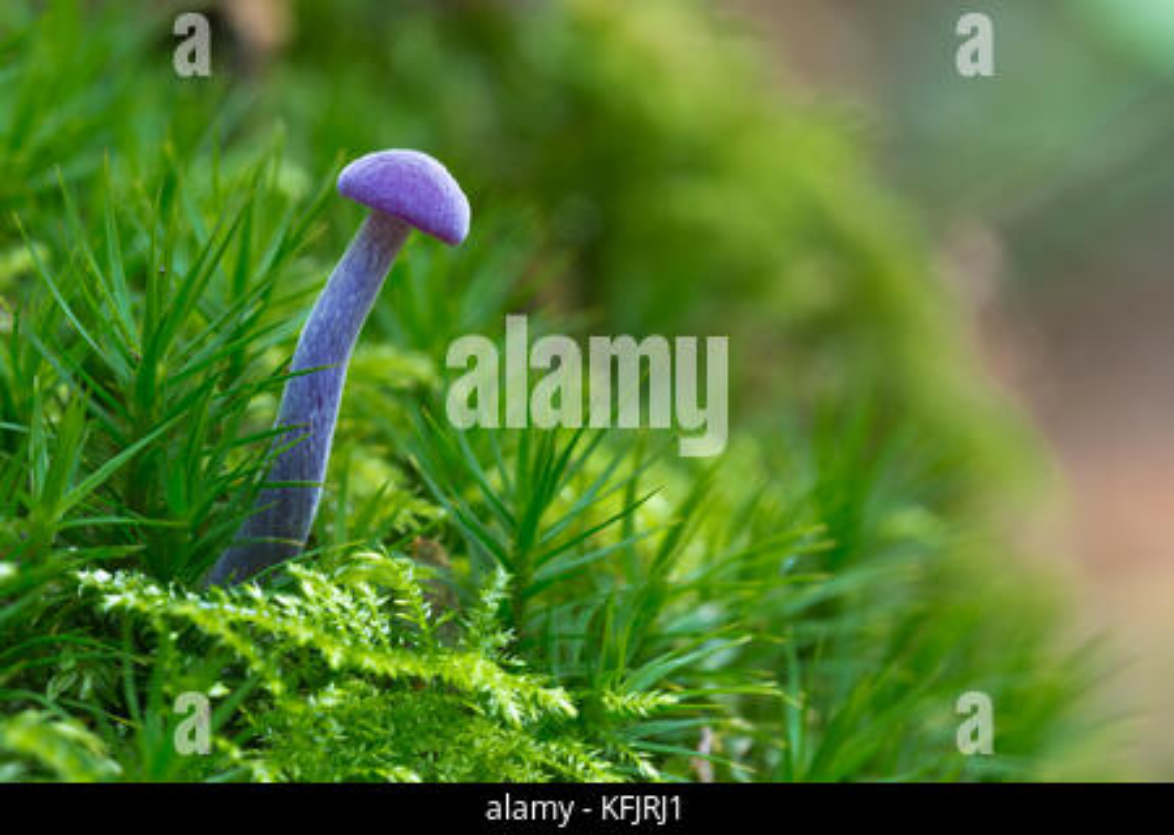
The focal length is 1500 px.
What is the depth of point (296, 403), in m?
0.205
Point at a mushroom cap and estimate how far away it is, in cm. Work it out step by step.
Location: (410, 191)
Opposite edges: (348, 165), (468, 217)
Size in the image = sqrt((468 - 348)**2 + (217 - 165)**2) = 131 px
Real size ~ 1.7 cm
Distance = focal length * real size / size in the image = 1500 * 1.7 / 131 = 19.5 cm
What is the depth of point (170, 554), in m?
0.200
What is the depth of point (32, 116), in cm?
27.7
